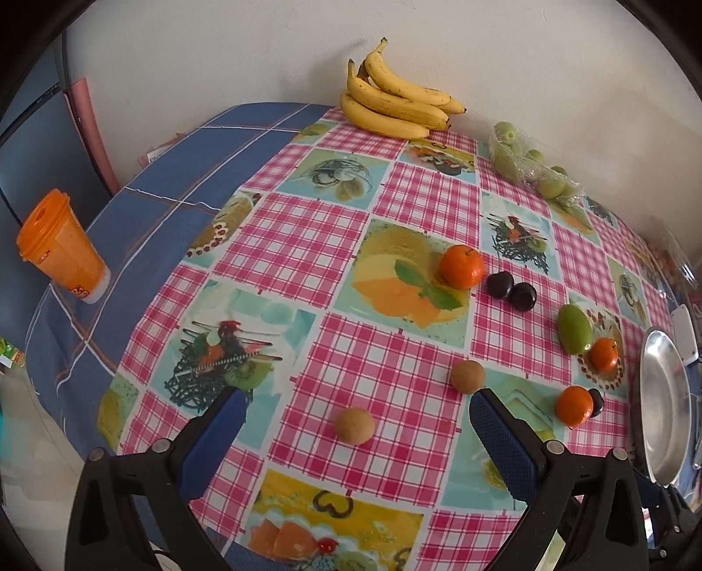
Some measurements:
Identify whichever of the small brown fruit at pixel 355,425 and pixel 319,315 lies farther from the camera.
pixel 319,315
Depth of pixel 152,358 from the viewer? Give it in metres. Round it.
approximately 0.18 m
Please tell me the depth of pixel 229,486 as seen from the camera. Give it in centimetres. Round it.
approximately 14 cm
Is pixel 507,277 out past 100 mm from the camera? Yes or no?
yes
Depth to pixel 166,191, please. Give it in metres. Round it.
approximately 0.30 m
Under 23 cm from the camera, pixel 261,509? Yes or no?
yes
